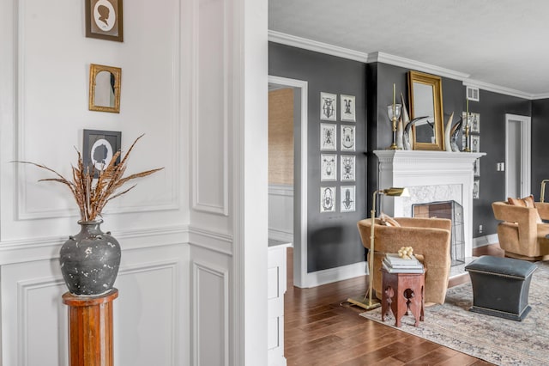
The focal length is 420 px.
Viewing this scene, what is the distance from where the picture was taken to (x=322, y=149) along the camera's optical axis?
4.80 metres

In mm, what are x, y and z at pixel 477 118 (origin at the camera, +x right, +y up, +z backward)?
(3371, 1062, -6926)

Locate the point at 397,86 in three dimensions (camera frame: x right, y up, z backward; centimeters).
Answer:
(157, 123, -531)

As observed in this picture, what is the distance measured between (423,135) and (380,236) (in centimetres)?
225

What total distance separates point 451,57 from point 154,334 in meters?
4.75

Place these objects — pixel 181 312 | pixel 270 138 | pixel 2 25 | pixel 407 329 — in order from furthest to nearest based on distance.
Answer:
pixel 270 138 → pixel 407 329 → pixel 181 312 → pixel 2 25

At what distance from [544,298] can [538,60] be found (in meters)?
3.08

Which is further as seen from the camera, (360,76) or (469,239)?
(469,239)

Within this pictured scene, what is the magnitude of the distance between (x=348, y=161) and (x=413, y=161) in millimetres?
859

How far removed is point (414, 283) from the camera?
3480 millimetres

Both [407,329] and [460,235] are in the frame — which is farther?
[460,235]

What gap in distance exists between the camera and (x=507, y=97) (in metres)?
7.54

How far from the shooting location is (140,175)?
211 cm

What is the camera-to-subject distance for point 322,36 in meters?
4.39

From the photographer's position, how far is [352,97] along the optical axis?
5062 mm

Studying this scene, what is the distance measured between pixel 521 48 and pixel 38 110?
16.6 ft

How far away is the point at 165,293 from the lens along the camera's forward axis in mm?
2424

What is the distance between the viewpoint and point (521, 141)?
8.05 m

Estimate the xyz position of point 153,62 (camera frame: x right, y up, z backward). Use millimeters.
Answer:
(-695, 690, -2385)

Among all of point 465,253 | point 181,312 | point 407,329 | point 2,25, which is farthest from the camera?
point 465,253

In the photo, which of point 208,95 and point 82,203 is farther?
point 208,95

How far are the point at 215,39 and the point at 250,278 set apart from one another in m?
1.27

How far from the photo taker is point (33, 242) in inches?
78.9
